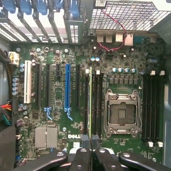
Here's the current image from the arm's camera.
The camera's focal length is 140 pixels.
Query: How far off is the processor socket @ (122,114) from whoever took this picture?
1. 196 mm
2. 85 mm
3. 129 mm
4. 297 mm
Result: 4. 297 mm
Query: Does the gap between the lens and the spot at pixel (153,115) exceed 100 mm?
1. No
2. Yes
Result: 2. Yes
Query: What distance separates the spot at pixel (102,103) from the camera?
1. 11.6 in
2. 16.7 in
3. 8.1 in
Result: 1. 11.6 in
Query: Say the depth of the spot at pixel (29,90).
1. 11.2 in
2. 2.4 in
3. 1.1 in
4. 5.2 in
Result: 1. 11.2 in
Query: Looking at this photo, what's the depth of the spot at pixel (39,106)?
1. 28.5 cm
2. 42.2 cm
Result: 1. 28.5 cm
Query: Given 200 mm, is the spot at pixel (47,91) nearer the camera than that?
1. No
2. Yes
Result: 1. No
